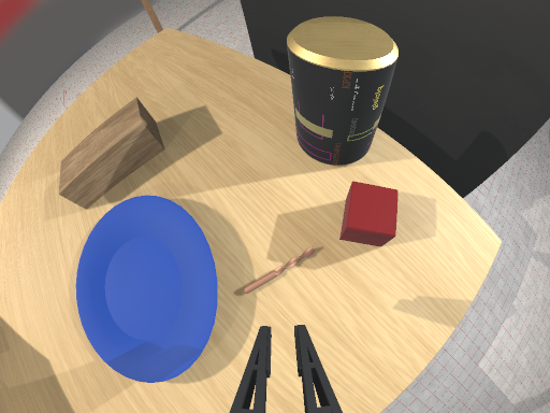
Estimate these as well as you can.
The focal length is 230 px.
Distance from camera to point (96, 148) minus distance to point (361, 141): what is it?
A: 5.2 centimetres
B: 10.0 centimetres
C: 2.7 centimetres
D: 1.4 centimetres
Answer:
C
In terms of distance from the camera, does the block near (370, 214) exceed the plate near (147, 289)?
A: Yes
B: No
Answer:
B
Compute the norm of the vector from the can near (338, 85) to point (339, 387).
A: 11.2 centimetres
B: 20.9 centimetres
Answer:
B
What depth would a depth sensor at the camera report for the can near (338, 85)?
A: 22.9 centimetres
B: 11.9 centimetres
Answer:
B
For point (173, 33) and point (69, 198), which is farther from the camera?
A: point (69, 198)
B: point (173, 33)
Answer:
B
